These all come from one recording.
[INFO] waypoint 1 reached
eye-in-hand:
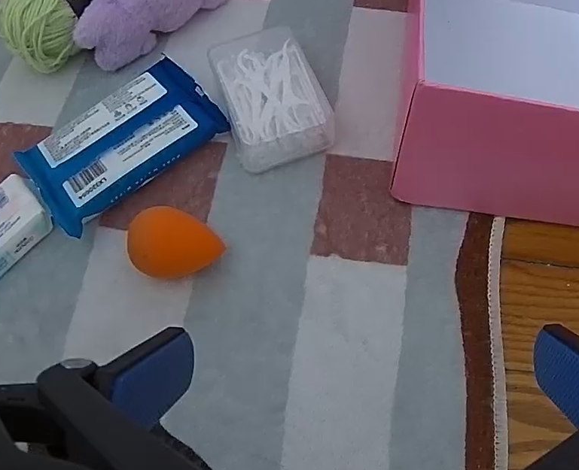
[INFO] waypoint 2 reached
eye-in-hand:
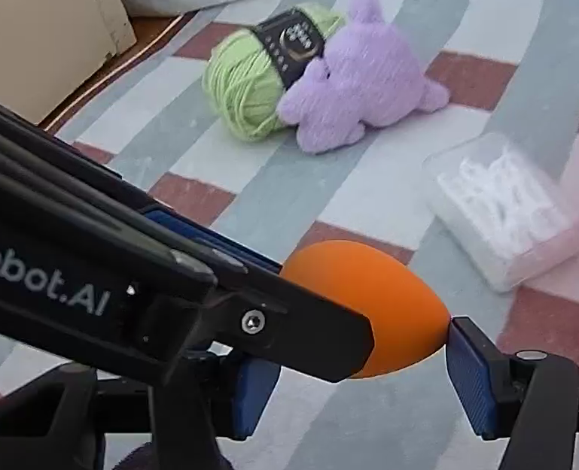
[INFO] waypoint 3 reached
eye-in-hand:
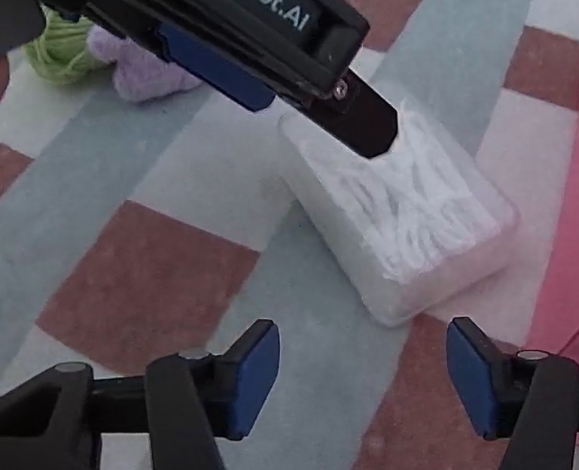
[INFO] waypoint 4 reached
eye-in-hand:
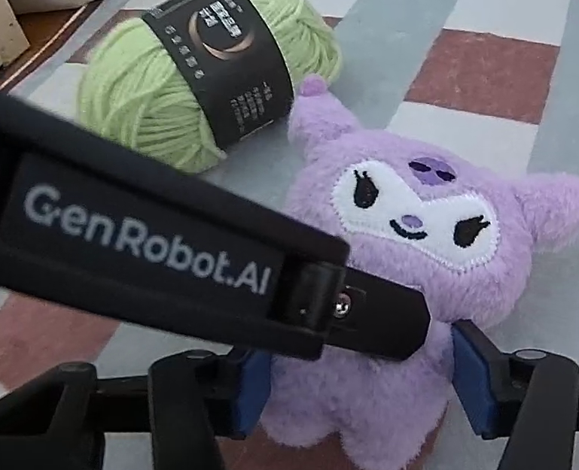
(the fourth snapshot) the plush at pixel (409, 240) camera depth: 13 cm
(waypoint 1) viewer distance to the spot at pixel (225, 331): 30 cm
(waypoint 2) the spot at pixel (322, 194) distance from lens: 36 cm
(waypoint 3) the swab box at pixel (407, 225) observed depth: 19 cm
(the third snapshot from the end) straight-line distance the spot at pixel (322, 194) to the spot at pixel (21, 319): 31 cm
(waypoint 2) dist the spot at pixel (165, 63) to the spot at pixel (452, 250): 36 cm
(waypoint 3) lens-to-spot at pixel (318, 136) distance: 21 cm
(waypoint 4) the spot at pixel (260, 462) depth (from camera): 17 cm
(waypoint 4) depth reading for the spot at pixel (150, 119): 24 cm
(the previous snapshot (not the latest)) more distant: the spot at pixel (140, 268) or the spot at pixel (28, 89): The spot at pixel (28, 89)
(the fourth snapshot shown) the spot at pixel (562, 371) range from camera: 9 cm
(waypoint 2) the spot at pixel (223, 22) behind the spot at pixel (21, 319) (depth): 50 cm
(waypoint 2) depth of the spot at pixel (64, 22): 51 cm
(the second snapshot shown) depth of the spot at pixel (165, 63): 54 cm
